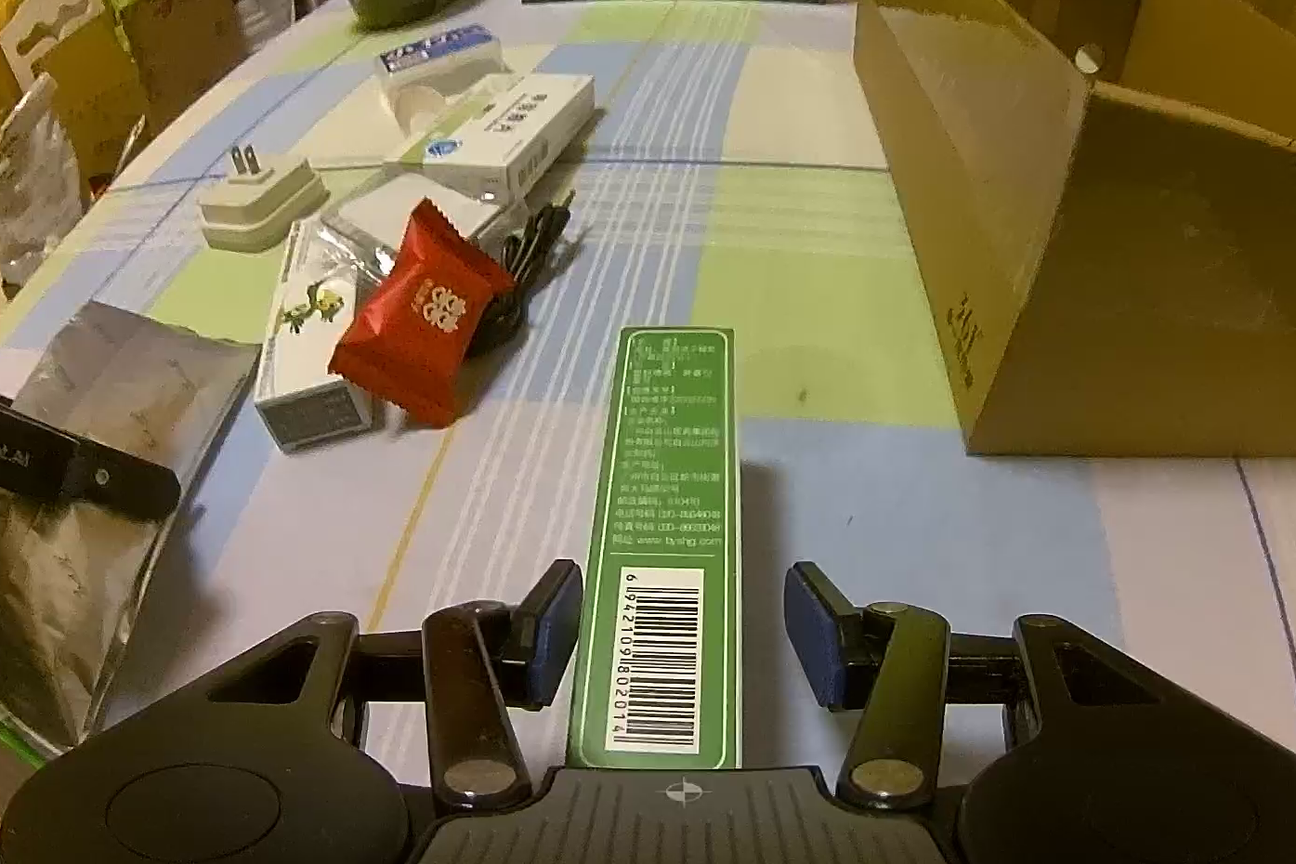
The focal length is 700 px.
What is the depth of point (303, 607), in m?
0.190
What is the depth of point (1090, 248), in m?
0.153
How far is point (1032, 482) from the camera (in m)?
0.212
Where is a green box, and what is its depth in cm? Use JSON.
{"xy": [656, 696], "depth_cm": 9.9}
